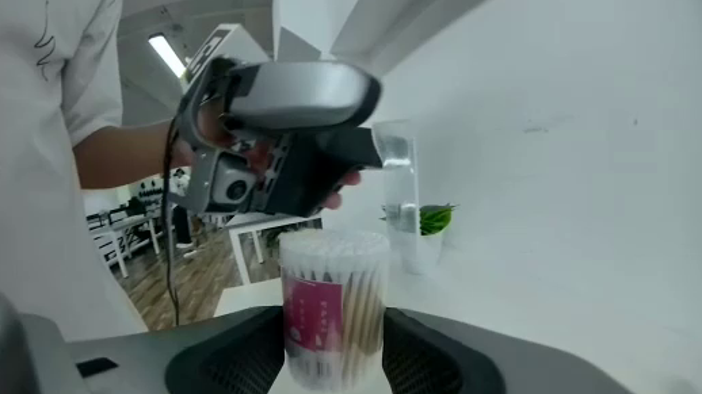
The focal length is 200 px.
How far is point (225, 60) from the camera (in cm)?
10.2
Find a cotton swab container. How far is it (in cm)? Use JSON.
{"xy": [334, 272], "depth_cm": 7.5}
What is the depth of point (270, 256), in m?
2.90
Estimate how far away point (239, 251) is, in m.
1.40
